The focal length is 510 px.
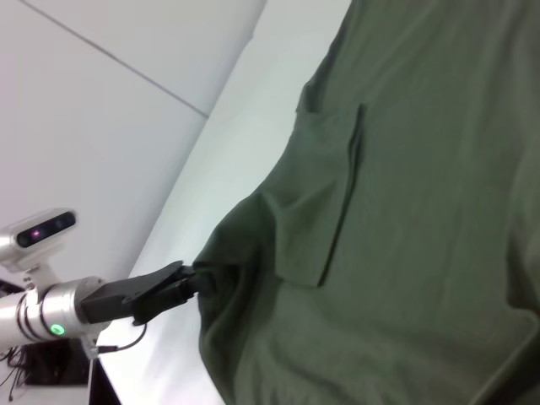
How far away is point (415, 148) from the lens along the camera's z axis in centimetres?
39.0

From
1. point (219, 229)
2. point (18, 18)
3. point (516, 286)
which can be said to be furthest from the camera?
point (18, 18)

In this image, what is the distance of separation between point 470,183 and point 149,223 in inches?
26.42

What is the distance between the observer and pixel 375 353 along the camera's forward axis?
1.068 feet

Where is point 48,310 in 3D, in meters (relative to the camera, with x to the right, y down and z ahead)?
(-0.222, 0.104, 0.507)

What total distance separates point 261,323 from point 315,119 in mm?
211

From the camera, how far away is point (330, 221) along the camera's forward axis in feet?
1.42

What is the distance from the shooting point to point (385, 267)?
1.172 ft

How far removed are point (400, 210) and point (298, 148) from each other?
0.18 metres

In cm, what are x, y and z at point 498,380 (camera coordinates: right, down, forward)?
(10.8, 8.5, 24.9)

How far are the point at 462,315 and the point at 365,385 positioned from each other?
77 millimetres

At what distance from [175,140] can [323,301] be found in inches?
23.32

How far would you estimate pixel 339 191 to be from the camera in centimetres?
44.4

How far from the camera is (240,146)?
2.349ft

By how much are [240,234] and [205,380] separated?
0.14 metres

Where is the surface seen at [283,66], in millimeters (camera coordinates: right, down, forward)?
(13, -195, 720)

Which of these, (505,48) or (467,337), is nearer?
(467,337)

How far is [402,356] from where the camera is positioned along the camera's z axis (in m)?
0.31

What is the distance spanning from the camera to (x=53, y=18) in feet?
2.61

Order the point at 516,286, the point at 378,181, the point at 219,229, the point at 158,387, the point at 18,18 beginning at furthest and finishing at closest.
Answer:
the point at 18,18
the point at 158,387
the point at 219,229
the point at 378,181
the point at 516,286

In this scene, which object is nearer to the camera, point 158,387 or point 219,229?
point 219,229

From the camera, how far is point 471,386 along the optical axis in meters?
0.26
